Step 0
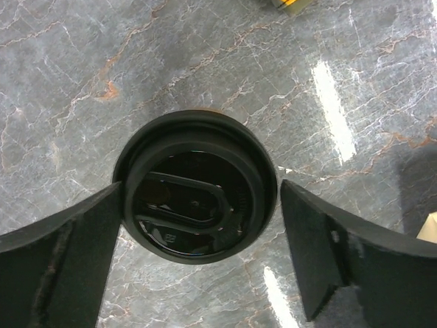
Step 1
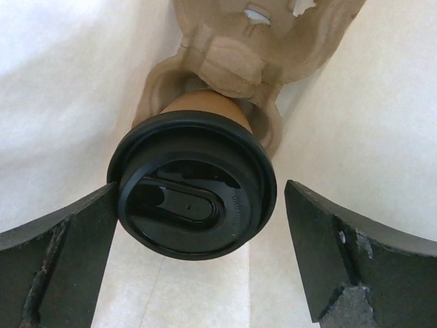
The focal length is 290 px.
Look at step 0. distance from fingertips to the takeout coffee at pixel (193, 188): 12 mm.
